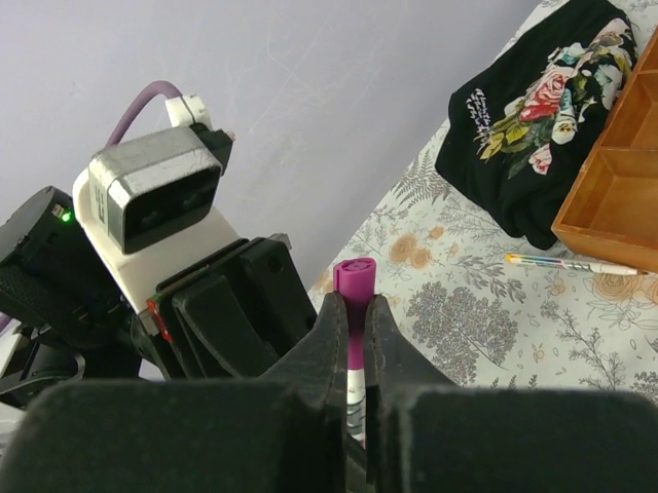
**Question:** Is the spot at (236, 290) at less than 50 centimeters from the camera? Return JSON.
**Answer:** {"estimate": true}

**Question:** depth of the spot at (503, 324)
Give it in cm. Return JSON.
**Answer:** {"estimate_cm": 43.3}

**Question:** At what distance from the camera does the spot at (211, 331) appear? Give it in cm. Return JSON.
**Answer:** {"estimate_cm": 18.1}

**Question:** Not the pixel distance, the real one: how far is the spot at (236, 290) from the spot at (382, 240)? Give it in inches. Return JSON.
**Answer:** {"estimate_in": 18.2}

